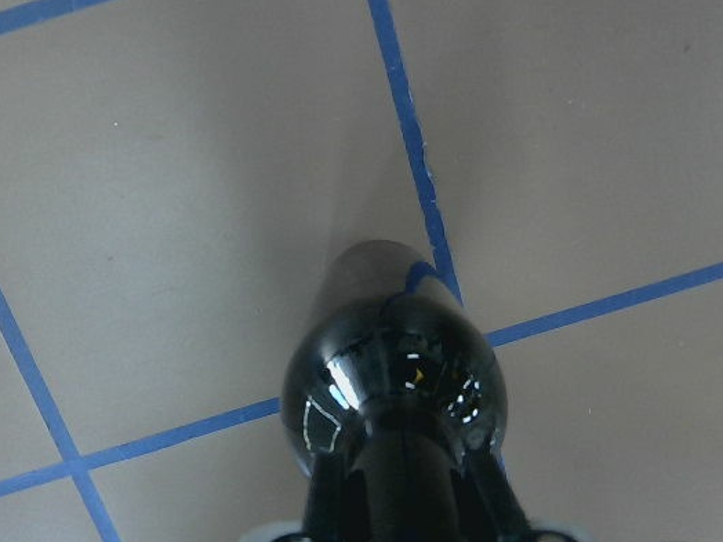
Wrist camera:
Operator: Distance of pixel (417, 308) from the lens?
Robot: Roughly 20.8 cm.
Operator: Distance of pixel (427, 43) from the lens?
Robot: Roughly 32.5 cm.
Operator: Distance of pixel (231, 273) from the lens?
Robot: Roughly 35.3 cm.
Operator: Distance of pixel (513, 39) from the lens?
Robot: Roughly 32.8 cm.
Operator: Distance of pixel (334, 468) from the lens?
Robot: Roughly 15.0 cm.
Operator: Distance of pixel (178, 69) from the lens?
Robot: Roughly 31.9 cm.
